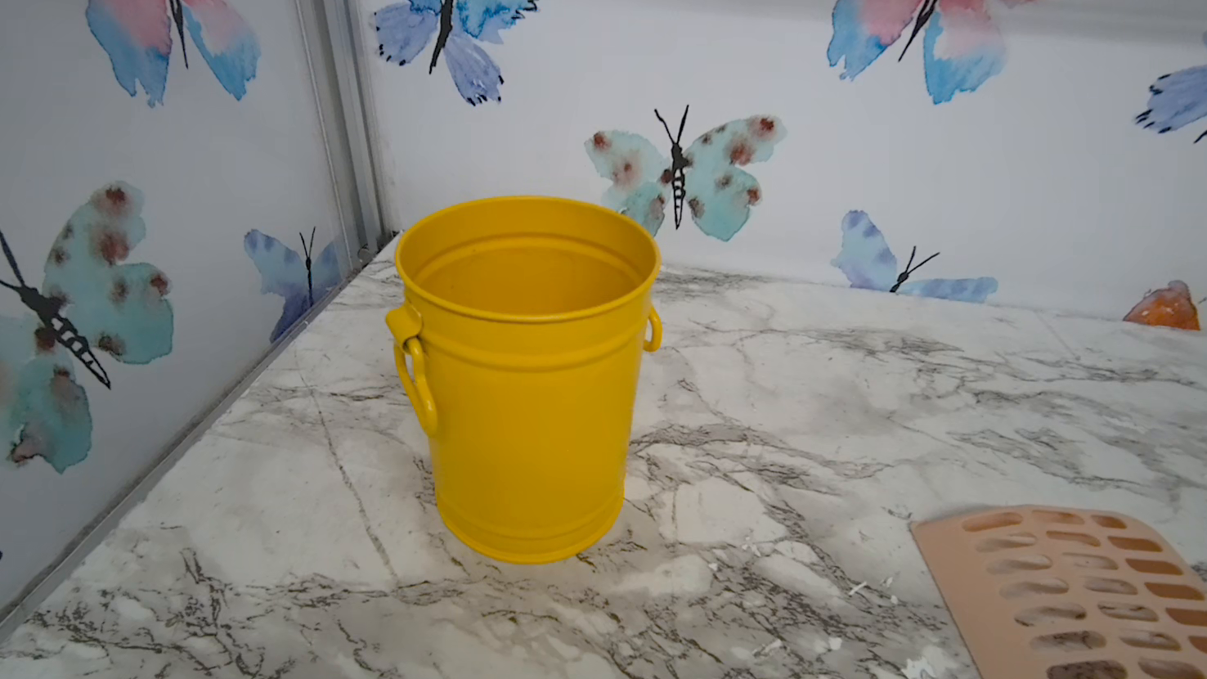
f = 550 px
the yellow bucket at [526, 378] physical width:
86 mm.
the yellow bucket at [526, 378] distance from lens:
182 mm.
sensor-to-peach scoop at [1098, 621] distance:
200 mm.
